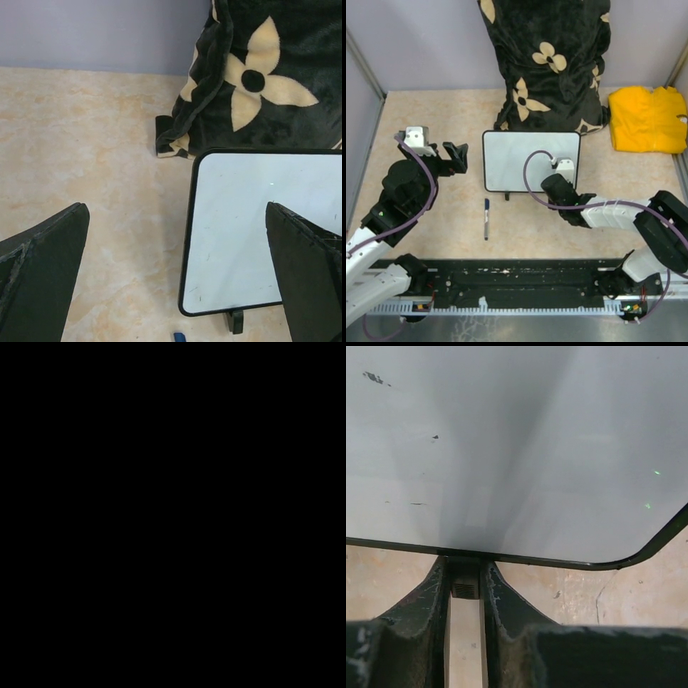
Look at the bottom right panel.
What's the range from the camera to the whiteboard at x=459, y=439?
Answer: Roughly 8.9 centimetres.
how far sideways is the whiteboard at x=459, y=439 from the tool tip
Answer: 0.1 centimetres to the left.
